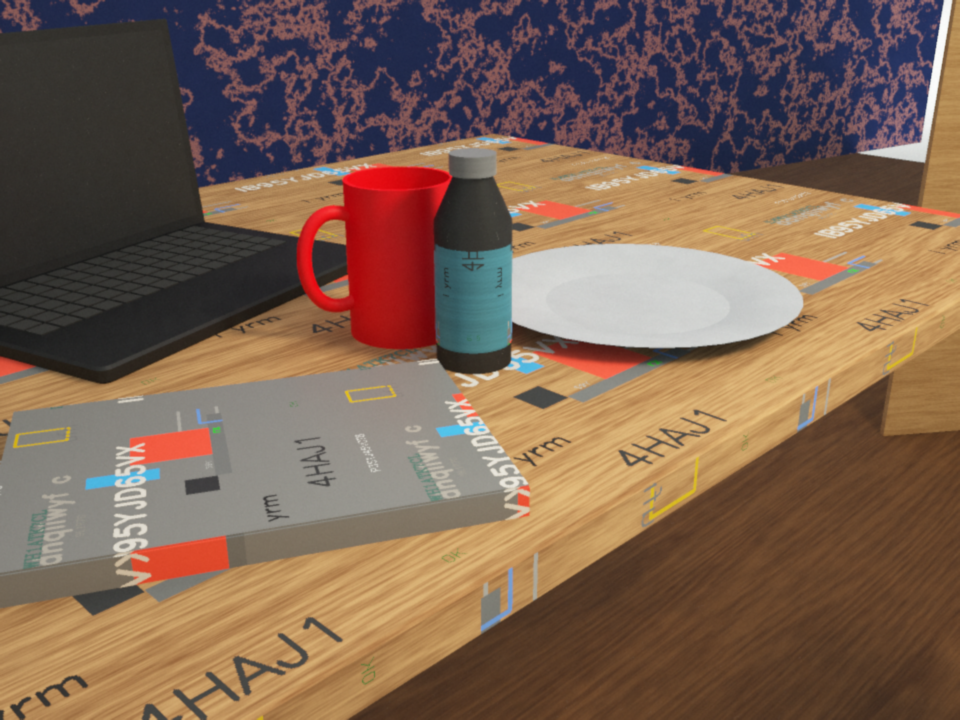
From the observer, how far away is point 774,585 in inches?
64.88

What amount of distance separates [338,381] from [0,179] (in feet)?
1.216

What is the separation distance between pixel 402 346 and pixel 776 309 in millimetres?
274

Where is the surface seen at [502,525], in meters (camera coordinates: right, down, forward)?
(0.011, 0.080, 0.489)

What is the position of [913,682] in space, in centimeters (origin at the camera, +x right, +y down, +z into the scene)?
(61.6, 45.8, 143.2)

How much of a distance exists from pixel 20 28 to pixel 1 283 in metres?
2.432

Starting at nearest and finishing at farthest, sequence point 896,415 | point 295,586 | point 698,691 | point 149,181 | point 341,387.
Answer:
1. point 295,586
2. point 341,387
3. point 149,181
4. point 698,691
5. point 896,415

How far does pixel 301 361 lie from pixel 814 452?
1622mm

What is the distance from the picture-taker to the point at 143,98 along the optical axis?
89.7cm

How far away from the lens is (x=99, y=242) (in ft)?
2.854

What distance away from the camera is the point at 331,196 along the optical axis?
1.118 meters

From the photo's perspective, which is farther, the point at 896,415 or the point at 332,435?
the point at 896,415

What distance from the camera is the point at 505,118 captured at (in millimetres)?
3817

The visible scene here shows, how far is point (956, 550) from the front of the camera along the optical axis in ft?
5.708

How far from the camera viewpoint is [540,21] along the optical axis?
3.760 m

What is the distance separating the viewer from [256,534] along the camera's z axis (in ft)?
1.490

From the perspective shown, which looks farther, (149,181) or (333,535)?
(149,181)
